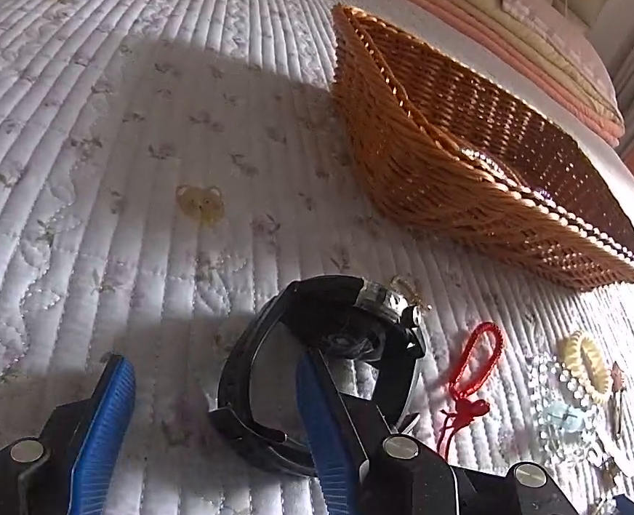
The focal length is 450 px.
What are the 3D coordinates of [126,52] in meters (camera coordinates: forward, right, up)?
(0.234, -0.111, 0.127)

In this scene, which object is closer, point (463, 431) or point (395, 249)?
point (463, 431)

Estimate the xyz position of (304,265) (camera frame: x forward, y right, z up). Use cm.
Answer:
(18.8, -0.5, -0.3)

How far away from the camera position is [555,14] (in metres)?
1.241

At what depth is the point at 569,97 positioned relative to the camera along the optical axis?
1.294 meters

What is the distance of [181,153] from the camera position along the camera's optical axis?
0.640 ft

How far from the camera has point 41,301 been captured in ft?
0.393

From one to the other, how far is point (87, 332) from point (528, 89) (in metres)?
1.165

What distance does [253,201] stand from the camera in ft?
0.648

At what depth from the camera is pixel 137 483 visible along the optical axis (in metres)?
0.104

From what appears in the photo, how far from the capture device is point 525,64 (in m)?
1.198

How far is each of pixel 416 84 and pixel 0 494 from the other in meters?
0.352

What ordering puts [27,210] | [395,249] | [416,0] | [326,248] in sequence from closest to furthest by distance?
[27,210], [326,248], [395,249], [416,0]

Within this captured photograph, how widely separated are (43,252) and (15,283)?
0.016 m

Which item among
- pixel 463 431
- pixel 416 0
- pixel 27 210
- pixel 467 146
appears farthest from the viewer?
pixel 416 0

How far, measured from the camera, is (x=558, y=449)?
20.0cm

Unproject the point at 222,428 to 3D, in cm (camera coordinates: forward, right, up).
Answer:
(12.3, -2.6, -5.1)

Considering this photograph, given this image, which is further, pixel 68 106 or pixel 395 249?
pixel 395 249

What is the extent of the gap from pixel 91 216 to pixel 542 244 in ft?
0.792

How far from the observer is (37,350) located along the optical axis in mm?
110

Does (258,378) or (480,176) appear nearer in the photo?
(258,378)

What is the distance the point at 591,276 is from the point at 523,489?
10.94 inches

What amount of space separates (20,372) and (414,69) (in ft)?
1.065
